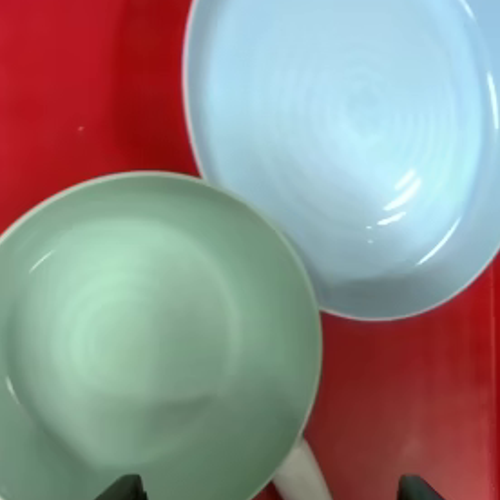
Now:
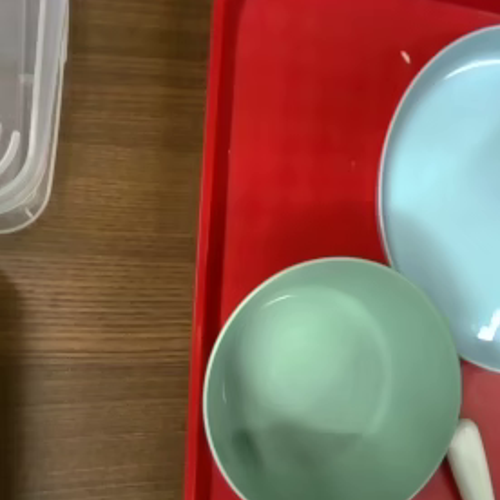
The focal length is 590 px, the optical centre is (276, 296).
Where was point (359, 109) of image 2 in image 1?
[77, 48]
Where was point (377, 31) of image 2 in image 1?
out of view
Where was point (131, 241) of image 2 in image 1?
out of view
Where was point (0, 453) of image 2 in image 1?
out of view
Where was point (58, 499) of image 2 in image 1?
out of view
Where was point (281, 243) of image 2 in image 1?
out of view
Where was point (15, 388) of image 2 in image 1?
out of view
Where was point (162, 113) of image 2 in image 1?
out of view
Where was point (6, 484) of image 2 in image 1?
out of view
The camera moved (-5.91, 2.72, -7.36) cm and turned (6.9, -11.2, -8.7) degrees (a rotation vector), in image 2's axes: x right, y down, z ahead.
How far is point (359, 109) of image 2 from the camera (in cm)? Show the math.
In image 1: (77, 48)
Lens distortion: small
Without the rotation = (77, 48) rotated by (-6.9, 11.2, 8.7) degrees = (235, 119)
Disparity in x = 235 − 359 = -124 px
Pixels from centre = 235 − 276 = -41 px
Depth = (focal length × move right − pixels from centre × move ahead) ÷ disparity = (590 × (-5.91) − (-41) × (-7.36)) ÷ (-124) = (-3486.9 − 301.76) ÷ (-124) = -3788.66 ÷ (-124) = 30.6 cm
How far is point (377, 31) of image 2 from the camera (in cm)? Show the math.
In image 1: out of view, so can't triangulate
Estimated depth ≈ 30.4 cm
